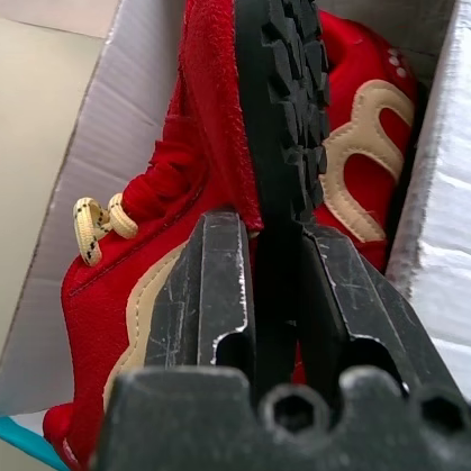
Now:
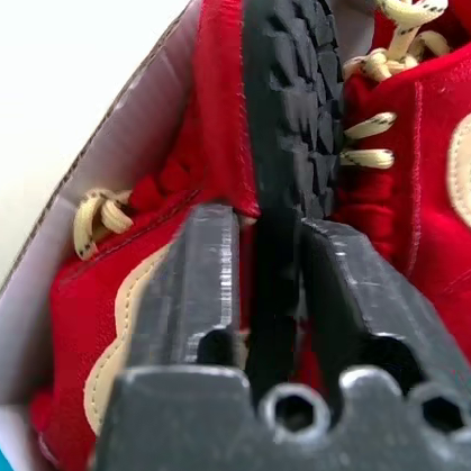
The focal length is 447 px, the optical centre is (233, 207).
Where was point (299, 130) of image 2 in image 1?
on the gripper
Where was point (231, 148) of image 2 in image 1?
moved
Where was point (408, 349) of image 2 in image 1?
on the gripper
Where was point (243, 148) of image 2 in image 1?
moved
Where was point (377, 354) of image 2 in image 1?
on the gripper
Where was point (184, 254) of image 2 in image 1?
on the gripper
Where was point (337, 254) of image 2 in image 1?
on the gripper
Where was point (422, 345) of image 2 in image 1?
on the gripper
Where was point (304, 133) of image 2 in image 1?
on the gripper
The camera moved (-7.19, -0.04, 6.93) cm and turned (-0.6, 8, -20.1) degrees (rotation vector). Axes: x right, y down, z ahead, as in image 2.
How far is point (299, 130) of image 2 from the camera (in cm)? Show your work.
Match in image 1: it moves with the camera, so can't triangulate
Estimated depth ≈ 10.2 cm
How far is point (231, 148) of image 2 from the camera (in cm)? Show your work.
Match in image 1: it moved, so can't triangulate
Estimated depth ≈ 9.7 cm
